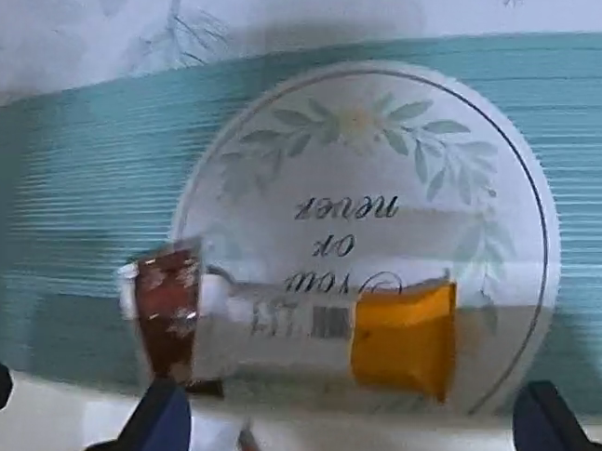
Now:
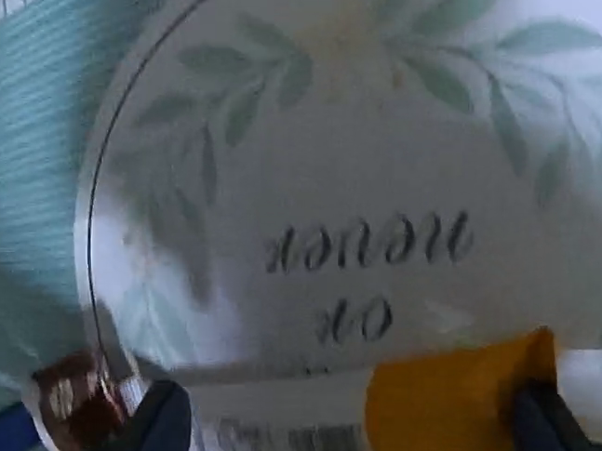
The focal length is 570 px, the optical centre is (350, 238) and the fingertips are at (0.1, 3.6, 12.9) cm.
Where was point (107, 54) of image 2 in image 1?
[233, 104]
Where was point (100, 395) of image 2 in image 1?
[182, 282]
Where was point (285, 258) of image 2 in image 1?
[306, 212]
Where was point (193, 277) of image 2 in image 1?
[251, 221]
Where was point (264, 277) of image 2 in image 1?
[292, 221]
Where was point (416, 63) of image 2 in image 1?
[386, 132]
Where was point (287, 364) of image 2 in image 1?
[296, 269]
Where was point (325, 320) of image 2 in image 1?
[319, 245]
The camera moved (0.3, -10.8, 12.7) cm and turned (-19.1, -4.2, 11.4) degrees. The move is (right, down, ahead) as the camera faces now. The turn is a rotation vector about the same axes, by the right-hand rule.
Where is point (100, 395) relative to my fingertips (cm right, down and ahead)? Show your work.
Match in image 1: (182, 282)
Lens distortion: large, but it has little effect on this depth
Corrected for the turn = (182, 282) rotated by (19.1, 4.2, -11.4) degrees = (217, 120)
Disparity in y = 120 - 395 = -275 px
Pixels from centre = 120 - 238 = -118 px
Depth = (focal length * move down - pixels from centre * move ahead) / disparity = (570 * (-10.8) - (-118) * 12.7) / (-275) = (-6156 - (-1498.6)) / (-275) = -4657.4 / (-275) = 16.9 cm
Right of the camera ≈ -8.2 cm
Down from the camera ≈ 5.1 cm
From the fingertips = (right, down, depth) - fingertips = (-8.2, 5.1, 16.9) - (0.1, 3.6, 12.9) = (-8.3, 1.5, 4.0) cm
Would closing now pinch that exact spot? no
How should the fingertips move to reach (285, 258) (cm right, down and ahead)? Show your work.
Match in image 1: (306, 212)
Lens distortion: small
Corrected for the turn = (306, 212) rotated by (19.1, 4.2, -11.4) degrees = (322, 19)
Disparity in y = 19 - 258 = -239 px
Pixels from centre = 19 - 238 = -219 px
Depth = (focal length * move down - pixels from centre * move ahead) / disparity = (570 * (-10.8) - (-219) * 12.7) / (-239) = (-6156 - (-2781.3)) / (-239) = -3374.7 / (-239) = 14.1 cm
Right of the camera = (x - centre x) * depth / focal length = (285 - 350) * 14.1 / 570 = -1.6 cm
Down from the camera = (y - centre y) * depth / focal length = (258 - 238) * 14.1 / 570 = 0.5 cm
From the fingertips = (right, down, depth) - fingertips = (-1.6, 0.5, 14.1) - (0.1, 3.6, 12.9) = (-1.7, -3.1, 1.2) cm
Would closing now pinch that exact spot? no
